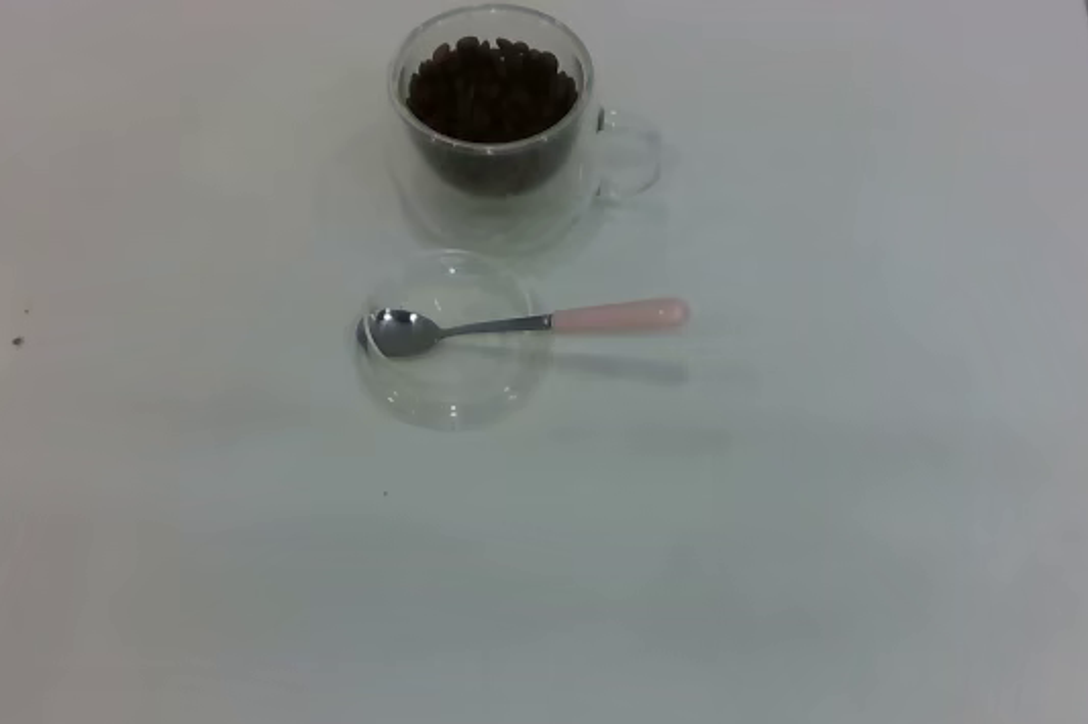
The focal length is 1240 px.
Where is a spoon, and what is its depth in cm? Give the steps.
Position in the image: (401, 331)
Opposite edges: (370, 333), (684, 321)
Size in the image = sqrt((684 - 370)**2 + (333 - 321)**2) = 314 px
Real size ~ 14.0 cm
Depth = focal length * real size / size in the image = 1240 * 14.0 / 314 = 55.3 cm
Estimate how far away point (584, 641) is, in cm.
49.1
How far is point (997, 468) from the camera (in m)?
0.530
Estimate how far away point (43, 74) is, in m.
0.623
